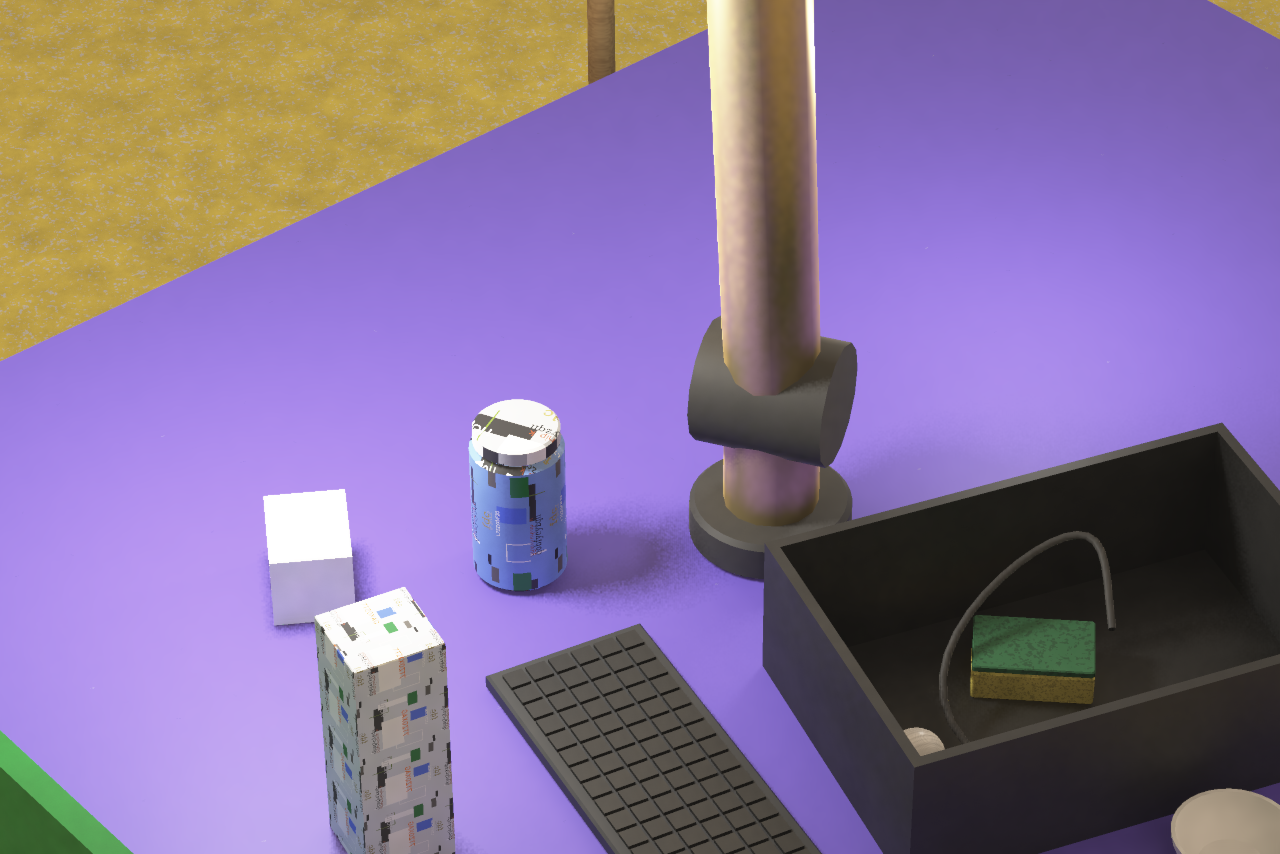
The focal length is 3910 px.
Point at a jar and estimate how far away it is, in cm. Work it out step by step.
Position in the image: (518, 495)
Edges: (515, 400), (521, 590)
Apparent size = sqrt((521 - 515)^2 + (590 - 400)^2) = 190 px
True size ≈ 14.9 cm
Depth = focal length * true size / apparent size = 3910 * 14.9 / 190 = 306.6 cm
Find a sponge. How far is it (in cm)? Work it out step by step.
Position in the image: (1033, 659)
Edges: (971, 656), (1095, 663)
Apparent size = sqrt((1095 - 971)^2 + (663 - 656)^2) = 124 px
True size ≈ 9.1 cm
Depth = focal length * true size / apparent size = 3910 * 9.1 / 124 = 286.9 cm
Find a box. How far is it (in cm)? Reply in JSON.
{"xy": [386, 727], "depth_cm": 268.7}
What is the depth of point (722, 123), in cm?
277.0
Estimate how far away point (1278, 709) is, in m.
2.797
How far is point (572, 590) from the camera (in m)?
3.019
